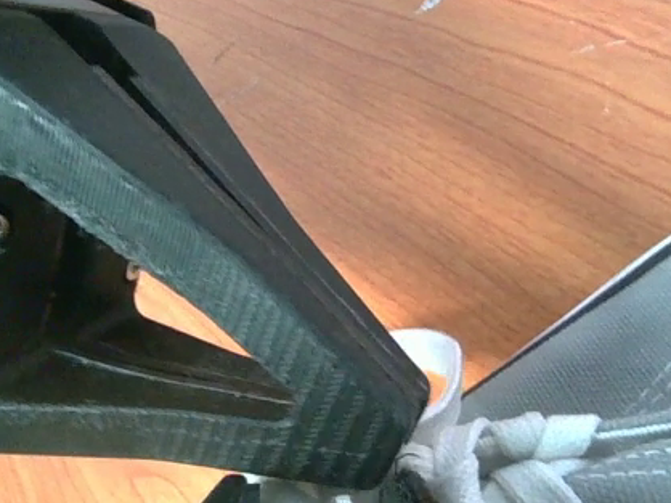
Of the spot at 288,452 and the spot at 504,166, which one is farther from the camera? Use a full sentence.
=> Between the spot at 504,166 and the spot at 288,452, the more distant from the lens is the spot at 504,166.
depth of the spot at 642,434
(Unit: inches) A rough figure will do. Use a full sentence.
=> The spot at 642,434 has a depth from the camera of 3 inches.
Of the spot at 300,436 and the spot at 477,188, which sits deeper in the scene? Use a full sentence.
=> Between the spot at 300,436 and the spot at 477,188, the more distant from the lens is the spot at 477,188.
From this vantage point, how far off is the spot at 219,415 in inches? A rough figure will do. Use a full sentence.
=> The depth of the spot at 219,415 is 3 inches.
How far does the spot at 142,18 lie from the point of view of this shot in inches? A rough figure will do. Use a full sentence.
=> The distance from the camera to the spot at 142,18 comes out to 4 inches.
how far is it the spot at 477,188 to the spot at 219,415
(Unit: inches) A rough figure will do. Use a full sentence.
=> distance from the spot at 477,188 to the spot at 219,415 is roughly 5 inches
